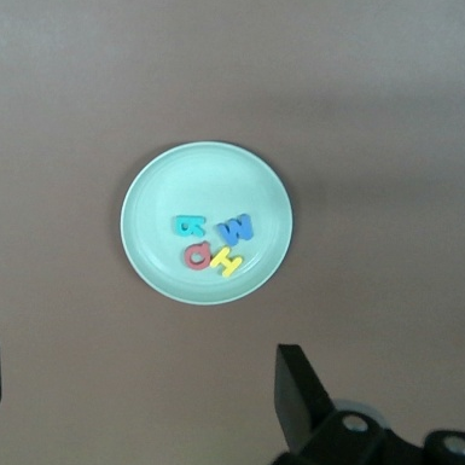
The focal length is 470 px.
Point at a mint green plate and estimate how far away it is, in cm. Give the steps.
Pixel: (214, 180)
Edge pixels: (147, 282), (265, 164)
Span in the image = sqrt((265 - 147)^2 + (282 - 164)^2) = 167 px
Real span ≈ 19.9 cm
Distance = focal length * real span / span in the image = 470 * 19.9 / 167 = 56.0 cm
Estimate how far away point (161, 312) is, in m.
0.604
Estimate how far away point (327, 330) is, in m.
0.606
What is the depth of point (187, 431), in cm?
65.0
